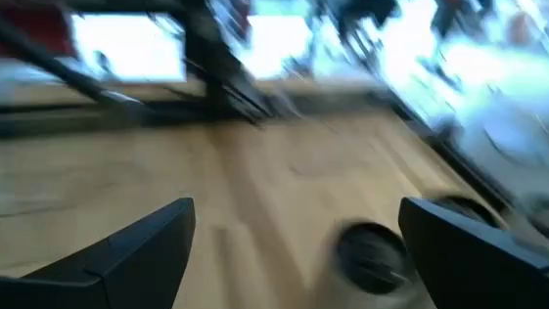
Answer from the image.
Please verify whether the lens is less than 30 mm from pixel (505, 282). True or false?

false

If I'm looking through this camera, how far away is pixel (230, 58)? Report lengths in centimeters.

I'd say 52.0 cm.

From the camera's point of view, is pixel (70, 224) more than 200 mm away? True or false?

true

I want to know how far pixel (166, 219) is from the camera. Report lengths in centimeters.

About 8.6 cm.

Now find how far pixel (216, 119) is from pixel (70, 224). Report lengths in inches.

Looks like 11.2 in.

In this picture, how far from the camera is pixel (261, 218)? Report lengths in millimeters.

About 411 mm from the camera.

